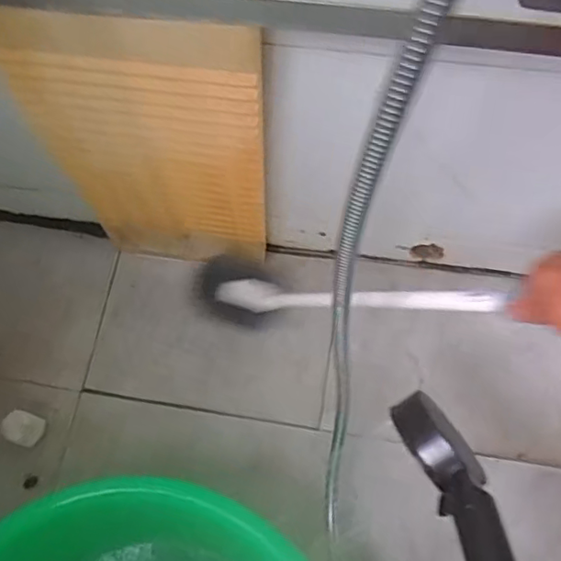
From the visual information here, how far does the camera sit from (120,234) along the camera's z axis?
2.406ft

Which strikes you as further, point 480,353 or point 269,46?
point 480,353

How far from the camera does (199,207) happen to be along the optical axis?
2.061ft

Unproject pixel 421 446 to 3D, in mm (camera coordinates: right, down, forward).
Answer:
(108, 127, 453)

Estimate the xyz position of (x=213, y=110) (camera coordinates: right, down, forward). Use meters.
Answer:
(-0.053, -0.135, 0.452)

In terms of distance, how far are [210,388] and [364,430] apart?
0.20 m

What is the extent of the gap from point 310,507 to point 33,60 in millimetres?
550

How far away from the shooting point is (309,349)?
0.69 meters

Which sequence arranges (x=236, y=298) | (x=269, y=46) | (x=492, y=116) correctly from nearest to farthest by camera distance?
(x=269, y=46) → (x=492, y=116) → (x=236, y=298)

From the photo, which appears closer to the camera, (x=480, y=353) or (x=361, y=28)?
(x=361, y=28)

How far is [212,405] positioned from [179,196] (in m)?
0.28

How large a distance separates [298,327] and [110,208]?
0.26 metres

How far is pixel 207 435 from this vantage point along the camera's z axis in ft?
2.37

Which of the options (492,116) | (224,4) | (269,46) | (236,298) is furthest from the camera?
(236,298)

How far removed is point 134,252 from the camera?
77.2 centimetres

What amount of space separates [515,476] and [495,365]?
5.12 inches

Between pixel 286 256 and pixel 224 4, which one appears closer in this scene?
pixel 224 4

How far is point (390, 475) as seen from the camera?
0.71m

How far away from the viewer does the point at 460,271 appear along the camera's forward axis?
2.528 ft

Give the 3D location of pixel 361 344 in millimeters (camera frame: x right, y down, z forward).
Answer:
(105, 83, 759)

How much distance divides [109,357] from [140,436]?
107 mm

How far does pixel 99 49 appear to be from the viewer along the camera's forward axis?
0.40 m

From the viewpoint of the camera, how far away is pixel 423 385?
29.32 inches
